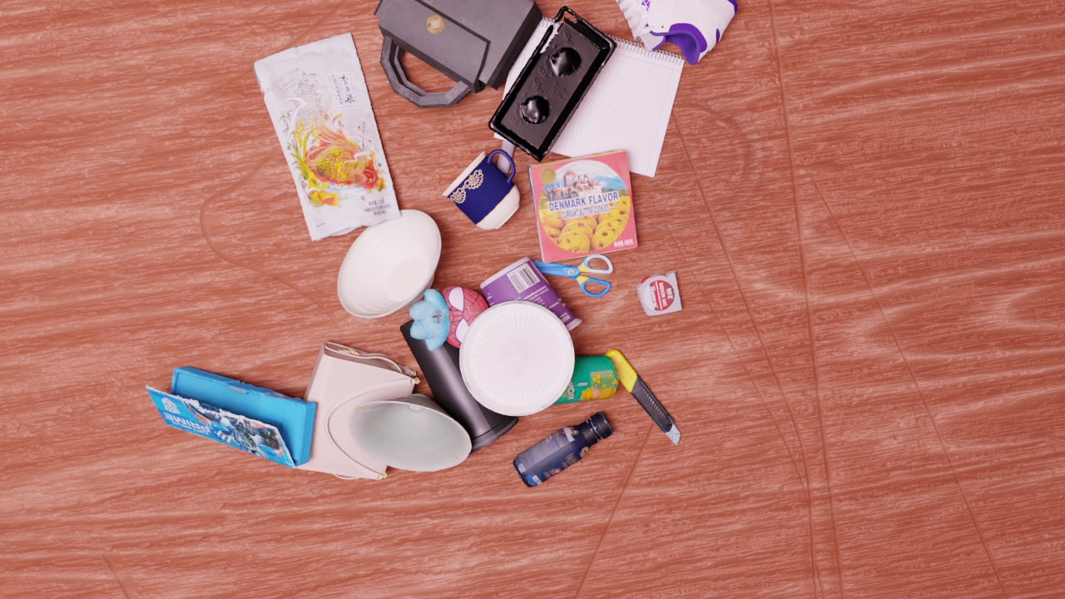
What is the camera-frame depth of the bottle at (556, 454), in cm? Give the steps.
Opposite edges: (519, 475), (607, 420)
Real size across the view ~ 16.0 cm
Size in the image = sqrt((607 - 519)**2 + (475 - 420)**2) = 104 px
Focal length ~ 760 px
Depth = focal length * real size / size in the image = 760 * 16.0 / 104 = 116.9 cm
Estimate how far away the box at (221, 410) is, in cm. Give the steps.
Opposite edges: (146, 387), (313, 436)
Real size across the view ~ 24.3 cm
Size in the image = sqrt((313 - 146)**2 + (436 - 387)**2) = 174 px
Depth = focal length * real size / size in the image = 760 * 24.3 / 174 = 106.1 cm
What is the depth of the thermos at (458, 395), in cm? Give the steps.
Opposite edges: (409, 320), (497, 439)
Real size across the view ~ 21.9 cm
Size in the image = sqrt((497 - 409)**2 + (439 - 320)**2) = 148 px
Depth = focal length * real size / size in the image = 760 * 21.9 / 148 = 112.5 cm
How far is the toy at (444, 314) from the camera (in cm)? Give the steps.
Opposite edges: (410, 307), (487, 307)
Real size across the view ~ 10.8 cm
Size in the image = 487 - 410 = 77 px
Depth = focal length * real size / size in the image = 760 * 10.8 / 77 = 106.6 cm
